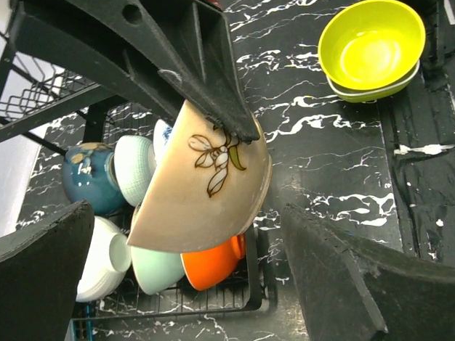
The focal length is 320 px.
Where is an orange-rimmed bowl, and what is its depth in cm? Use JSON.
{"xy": [211, 264], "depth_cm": 33.8}
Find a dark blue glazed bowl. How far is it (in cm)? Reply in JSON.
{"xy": [89, 179], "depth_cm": 45.4}
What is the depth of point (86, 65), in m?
0.15
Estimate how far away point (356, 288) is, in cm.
8.2
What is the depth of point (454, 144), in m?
0.36
